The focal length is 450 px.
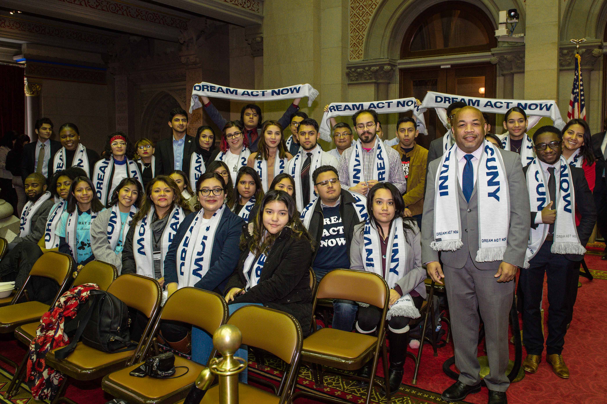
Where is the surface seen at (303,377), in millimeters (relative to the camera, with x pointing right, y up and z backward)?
(3, -1188, -3068)

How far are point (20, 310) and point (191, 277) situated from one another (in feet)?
4.01

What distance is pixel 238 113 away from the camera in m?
8.67

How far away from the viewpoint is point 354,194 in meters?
3.68

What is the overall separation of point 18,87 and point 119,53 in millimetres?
2791

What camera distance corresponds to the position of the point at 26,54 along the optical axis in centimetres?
1010

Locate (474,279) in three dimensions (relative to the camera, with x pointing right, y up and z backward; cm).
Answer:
(98, -44, -260)

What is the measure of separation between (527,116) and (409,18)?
12.5 feet

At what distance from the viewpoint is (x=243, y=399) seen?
1.95m

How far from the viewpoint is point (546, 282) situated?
4.36 m

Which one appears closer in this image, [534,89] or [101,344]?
[101,344]

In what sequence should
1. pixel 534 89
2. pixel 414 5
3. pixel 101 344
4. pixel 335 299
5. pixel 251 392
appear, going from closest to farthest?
pixel 251 392, pixel 101 344, pixel 335 299, pixel 534 89, pixel 414 5

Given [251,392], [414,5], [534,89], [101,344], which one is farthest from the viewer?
[414,5]

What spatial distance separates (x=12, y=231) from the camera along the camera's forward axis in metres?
4.87

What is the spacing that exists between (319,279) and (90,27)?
9.81 meters

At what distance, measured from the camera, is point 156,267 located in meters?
3.60

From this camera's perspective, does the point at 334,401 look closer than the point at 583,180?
Yes

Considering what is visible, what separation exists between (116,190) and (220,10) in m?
4.56

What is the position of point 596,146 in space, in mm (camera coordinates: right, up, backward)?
(3603, 684, -5570)

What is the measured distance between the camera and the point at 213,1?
23.7 ft

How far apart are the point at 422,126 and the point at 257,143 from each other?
1.78m

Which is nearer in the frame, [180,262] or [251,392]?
[251,392]

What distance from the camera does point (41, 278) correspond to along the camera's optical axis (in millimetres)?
3557
